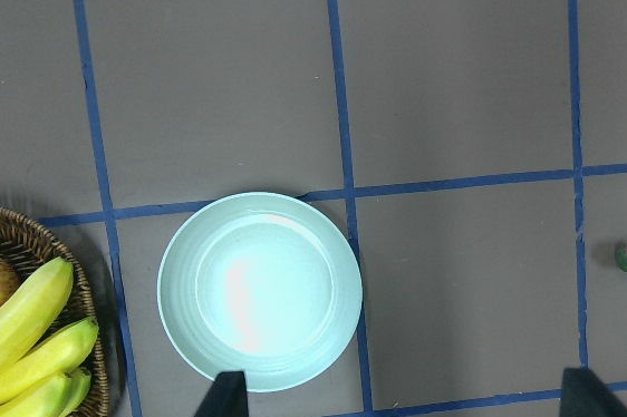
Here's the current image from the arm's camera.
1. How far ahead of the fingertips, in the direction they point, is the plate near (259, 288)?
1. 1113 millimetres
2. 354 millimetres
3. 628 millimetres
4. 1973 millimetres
2
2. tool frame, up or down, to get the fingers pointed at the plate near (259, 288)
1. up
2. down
2
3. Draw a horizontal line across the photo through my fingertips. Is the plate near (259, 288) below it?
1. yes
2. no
2
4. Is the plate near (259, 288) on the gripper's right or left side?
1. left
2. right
1
